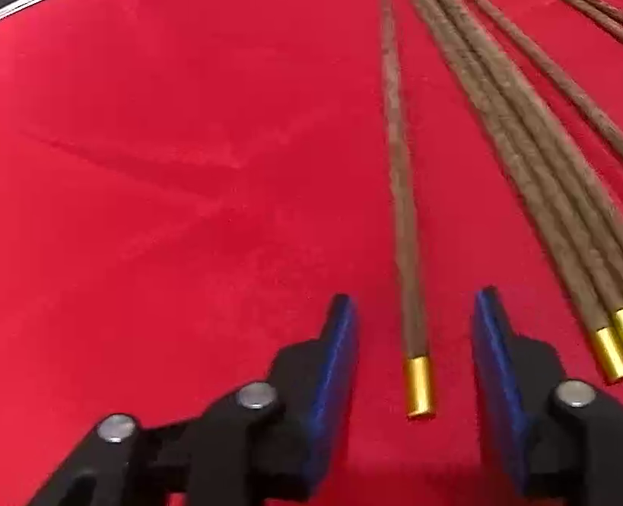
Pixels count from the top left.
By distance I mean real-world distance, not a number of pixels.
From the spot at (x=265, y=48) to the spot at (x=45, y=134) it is 13.4 centimetres.
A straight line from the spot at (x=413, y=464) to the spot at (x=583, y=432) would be 5.8 centimetres long.
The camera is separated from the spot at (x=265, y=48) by 23.1 centimetres.
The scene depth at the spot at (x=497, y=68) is 18.5 centimetres.
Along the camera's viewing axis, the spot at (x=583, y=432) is 6.1 centimetres out.
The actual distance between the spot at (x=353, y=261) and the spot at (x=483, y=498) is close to 8.1 centimetres.
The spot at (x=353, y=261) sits 14.9 centimetres from the camera.
